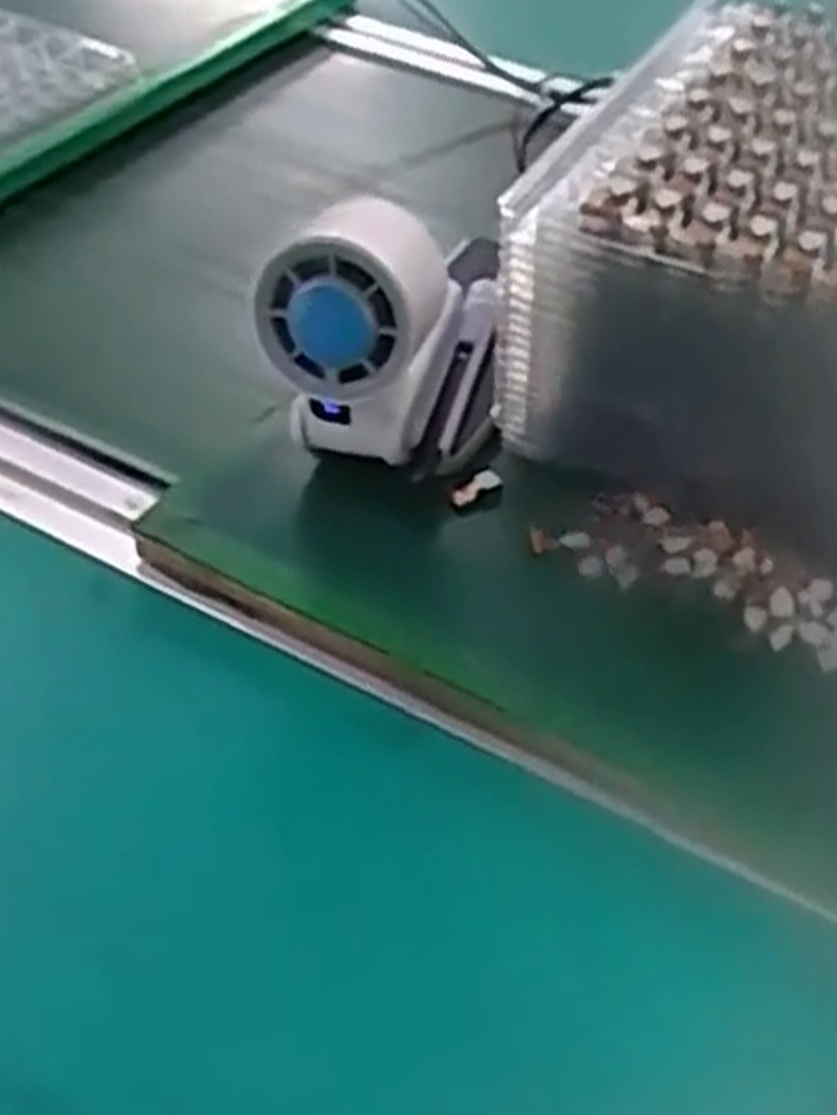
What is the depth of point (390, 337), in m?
0.443
